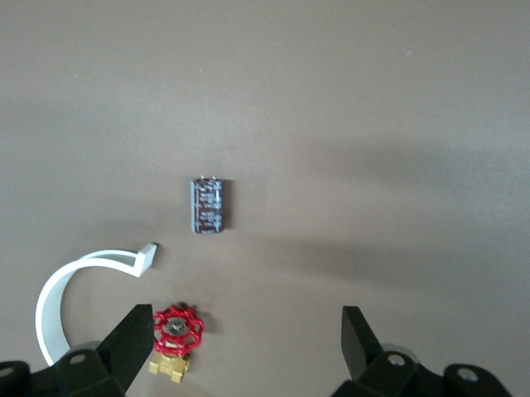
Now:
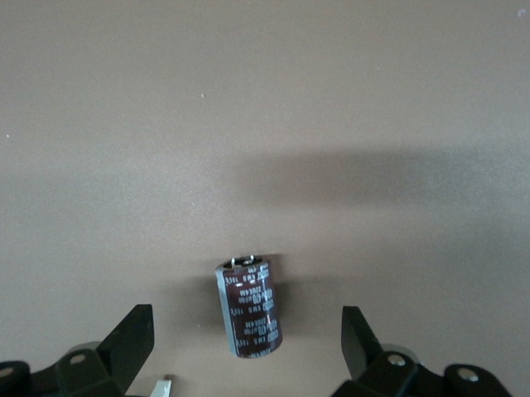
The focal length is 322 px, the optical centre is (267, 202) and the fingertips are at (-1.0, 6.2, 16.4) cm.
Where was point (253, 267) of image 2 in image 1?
[211, 181]
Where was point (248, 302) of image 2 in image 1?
[205, 201]
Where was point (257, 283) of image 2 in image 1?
[213, 191]
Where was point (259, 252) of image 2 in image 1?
[220, 177]
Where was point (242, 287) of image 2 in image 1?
[202, 191]
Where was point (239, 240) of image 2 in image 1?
[211, 167]
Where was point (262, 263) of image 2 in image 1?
[219, 181]
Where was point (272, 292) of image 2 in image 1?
[221, 199]
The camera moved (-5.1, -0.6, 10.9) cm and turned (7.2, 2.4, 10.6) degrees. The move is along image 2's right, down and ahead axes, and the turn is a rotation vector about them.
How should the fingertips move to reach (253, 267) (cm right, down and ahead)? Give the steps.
In image 1: (211, 181)
Lens distortion: small
Corrected for the turn = (211, 181) rotated by (-7.2, -2.4, -10.6) degrees = (198, 233)
Shift in x = 198 - 253 = -55 px
Pixels from centre = 198 - 267 = -69 px
Depth = (focal length * move right - pixels from centre * move ahead) / shift = (322 * (-5.1) - (-69) * 10.9) / (-55) = (-1642.2 - (-752.1)) / (-55) = -890.1 / (-55) = 16.2 cm
Right of the camera = (x - centre x) * depth / focal length = (253 - 267) * 16.2 / 322 = -0.7 cm
Down from the camera = (y - centre y) * depth / focal length = (267 - 202) * 16.2 / 322 = 3.3 cm
From the fingertips = (right, down, depth) - fingertips = (-0.7, 3.3, 16.2) - (-1.0, 6.2, 16.4) = (0.3, -2.9, -0.2) cm
Would the fingertips close on that exact spot? no
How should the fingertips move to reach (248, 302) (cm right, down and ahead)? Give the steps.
In image 1: (205, 201)
Lens distortion: small
Corrected for the turn = (205, 201) rotated by (-7.2, -2.4, -10.6) degrees = (195, 255)
Shift in x = 195 - 248 = -53 px
Pixels from centre = 195 - 267 = -72 px
Depth = (focal length * move right - pixels from centre * move ahead) / shift = (322 * (-5.1) - (-72) * 10.9) / (-53) = (-1642.2 - (-784.8)) / (-53) = -857.4 / (-53) = 16.2 cm
Right of the camera = (x - centre x) * depth / focal length = (248 - 267) * 16.2 / 322 = -1.0 cm
Down from the camera = (y - centre y) * depth / focal length = (302 - 202) * 16.2 / 322 = 5.0 cm
From the fingertips = (right, down, depth) - fingertips = (-1.0, 5.0, 16.2) - (-1.0, 6.2, 16.4) = (0.0, -1.2, -0.2) cm
Would the fingertips close on that exact spot? maybe
